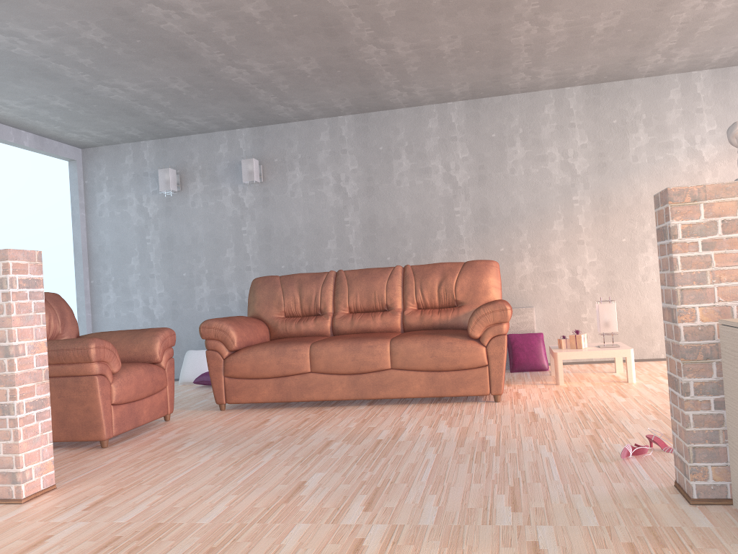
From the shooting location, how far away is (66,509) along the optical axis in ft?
8.28

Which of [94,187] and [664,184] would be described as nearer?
[664,184]

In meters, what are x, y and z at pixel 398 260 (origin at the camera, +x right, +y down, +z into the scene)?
(0.28, -0.15, 6.02)

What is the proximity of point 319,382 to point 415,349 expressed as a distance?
2.31ft

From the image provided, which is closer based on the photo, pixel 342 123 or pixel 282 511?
pixel 282 511

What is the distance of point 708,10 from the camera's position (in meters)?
4.22

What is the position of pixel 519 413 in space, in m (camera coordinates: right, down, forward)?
(0.89, 0.80, 3.75)

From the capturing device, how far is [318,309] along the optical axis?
16.7 feet

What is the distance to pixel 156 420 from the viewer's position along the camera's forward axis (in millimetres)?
4345

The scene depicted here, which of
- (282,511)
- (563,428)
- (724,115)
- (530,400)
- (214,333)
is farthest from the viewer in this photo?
(724,115)

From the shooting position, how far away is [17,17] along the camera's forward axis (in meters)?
3.65

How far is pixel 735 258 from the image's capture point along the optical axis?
82.6 inches

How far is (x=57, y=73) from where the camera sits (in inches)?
179

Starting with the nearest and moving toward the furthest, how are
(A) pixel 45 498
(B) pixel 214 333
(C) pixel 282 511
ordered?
(C) pixel 282 511
(A) pixel 45 498
(B) pixel 214 333

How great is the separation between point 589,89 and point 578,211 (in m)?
1.09

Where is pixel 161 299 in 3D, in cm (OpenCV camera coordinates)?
(-212, 23, 652)

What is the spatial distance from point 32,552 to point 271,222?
4.43m

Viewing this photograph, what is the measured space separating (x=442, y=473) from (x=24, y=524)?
162 centimetres

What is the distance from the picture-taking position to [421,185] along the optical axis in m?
5.98

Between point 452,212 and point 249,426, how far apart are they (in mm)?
2935

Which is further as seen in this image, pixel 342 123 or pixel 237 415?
pixel 342 123

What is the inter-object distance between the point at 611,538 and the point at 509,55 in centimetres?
381

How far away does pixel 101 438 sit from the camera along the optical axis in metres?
3.56
